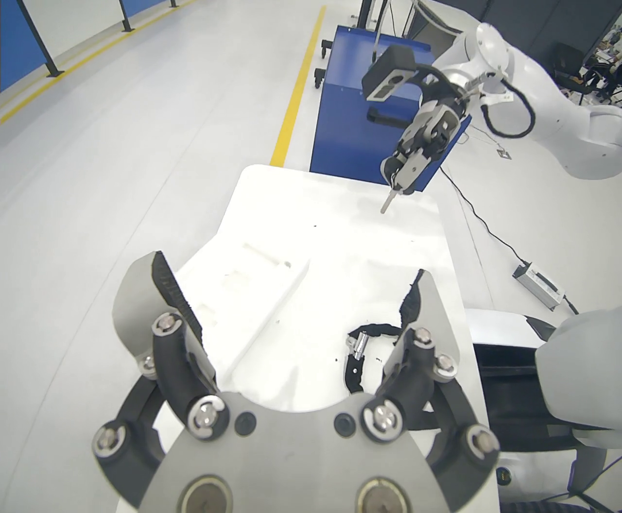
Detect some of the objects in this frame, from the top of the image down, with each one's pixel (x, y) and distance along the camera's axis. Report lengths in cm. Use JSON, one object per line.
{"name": "white power adapter box", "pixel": [532, 278], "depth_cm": 127.4}
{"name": "black curved plastic part", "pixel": [373, 330], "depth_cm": 45.9}
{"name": "small metal cylinder", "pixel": [359, 347], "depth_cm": 42.1}
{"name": "black curved plastic part", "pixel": [353, 372], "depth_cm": 41.1}
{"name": "black curved plastic part", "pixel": [178, 382], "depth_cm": 7.0}
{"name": "black curved plastic part", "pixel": [130, 470], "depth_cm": 5.7}
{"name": "black curved plastic part", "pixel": [459, 474], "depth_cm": 5.7}

